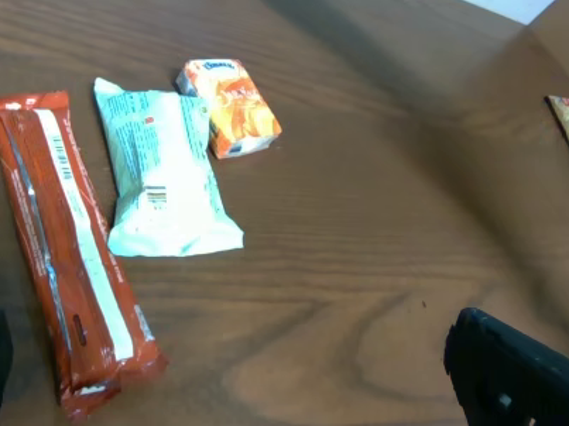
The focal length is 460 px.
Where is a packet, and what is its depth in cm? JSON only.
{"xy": [174, 223], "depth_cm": 24.9}
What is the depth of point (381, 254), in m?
0.359
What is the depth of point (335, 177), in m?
0.385
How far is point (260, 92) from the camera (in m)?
0.403
